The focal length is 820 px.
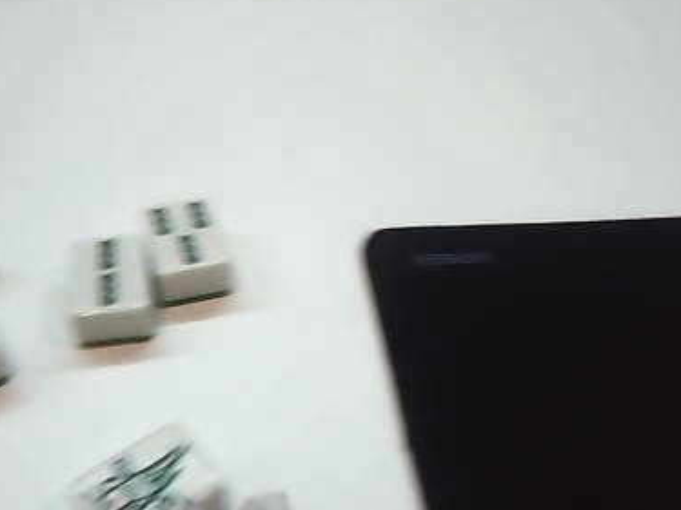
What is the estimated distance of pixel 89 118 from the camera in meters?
0.452

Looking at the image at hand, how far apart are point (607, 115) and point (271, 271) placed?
0.748 ft

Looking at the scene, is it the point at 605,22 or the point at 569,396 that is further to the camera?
the point at 605,22

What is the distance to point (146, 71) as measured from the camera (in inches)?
19.12

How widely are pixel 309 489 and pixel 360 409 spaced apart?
0.132ft

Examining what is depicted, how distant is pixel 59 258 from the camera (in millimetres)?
378

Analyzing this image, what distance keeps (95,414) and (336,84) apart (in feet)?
0.828

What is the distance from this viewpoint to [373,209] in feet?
1.358

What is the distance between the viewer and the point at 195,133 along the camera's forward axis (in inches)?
17.64

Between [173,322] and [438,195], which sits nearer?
[173,322]

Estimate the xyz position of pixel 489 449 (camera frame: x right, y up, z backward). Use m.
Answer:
(0.056, -0.074, -0.321)

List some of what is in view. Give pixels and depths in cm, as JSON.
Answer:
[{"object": "bare tabletop", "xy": [463, 93], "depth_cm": 48.8}]

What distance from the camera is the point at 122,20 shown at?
1.716 ft

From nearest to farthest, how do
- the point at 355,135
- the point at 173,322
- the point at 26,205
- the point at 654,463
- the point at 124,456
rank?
the point at 124,456 < the point at 654,463 < the point at 173,322 < the point at 26,205 < the point at 355,135

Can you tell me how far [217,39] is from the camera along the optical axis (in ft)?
1.691

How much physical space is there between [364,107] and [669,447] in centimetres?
24.2

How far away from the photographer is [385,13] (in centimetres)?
54.8

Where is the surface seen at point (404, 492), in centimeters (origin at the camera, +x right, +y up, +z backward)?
(2.3, -8.7, -30.8)
